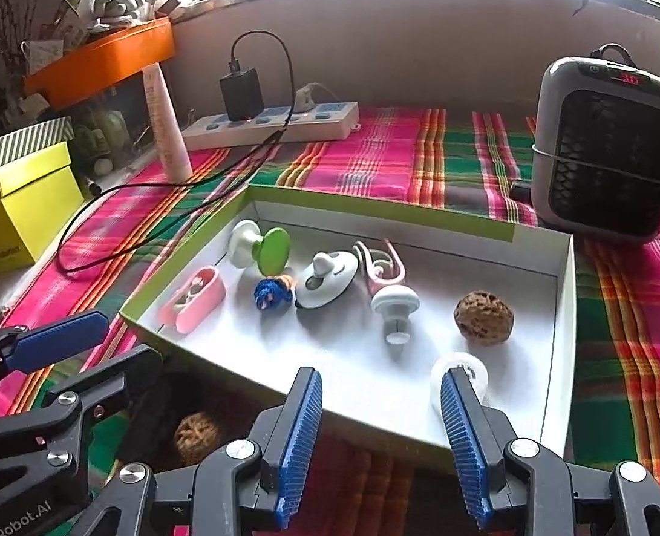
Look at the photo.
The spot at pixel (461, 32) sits 43.9 cm from the camera.
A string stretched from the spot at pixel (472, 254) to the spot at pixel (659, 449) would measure 17.2 cm.
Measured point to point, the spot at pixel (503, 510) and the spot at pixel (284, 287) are 18.4 cm apart.
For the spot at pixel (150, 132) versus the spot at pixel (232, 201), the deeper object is the spot at pixel (150, 132).
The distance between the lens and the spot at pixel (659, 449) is 11.4 cm.
